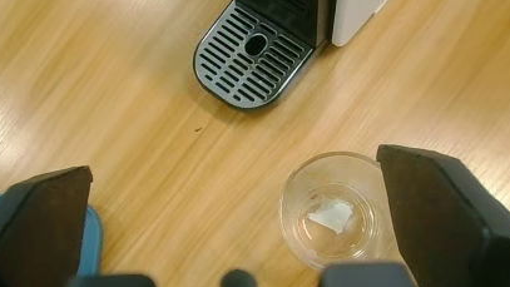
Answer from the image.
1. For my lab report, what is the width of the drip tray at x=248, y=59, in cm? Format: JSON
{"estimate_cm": 8.1}
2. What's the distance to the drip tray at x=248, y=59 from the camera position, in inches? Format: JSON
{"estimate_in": 11.9}
